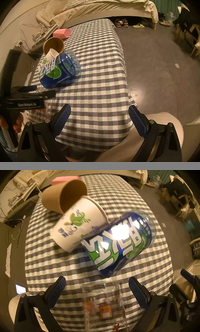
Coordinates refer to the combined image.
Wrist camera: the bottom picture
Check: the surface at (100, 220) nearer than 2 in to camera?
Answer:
No
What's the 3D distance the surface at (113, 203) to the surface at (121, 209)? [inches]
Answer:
1.1 in
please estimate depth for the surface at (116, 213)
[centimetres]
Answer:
16.1 cm
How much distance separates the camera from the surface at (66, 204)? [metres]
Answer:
0.146 m
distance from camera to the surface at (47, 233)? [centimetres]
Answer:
15.2 cm
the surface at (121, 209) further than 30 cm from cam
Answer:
No
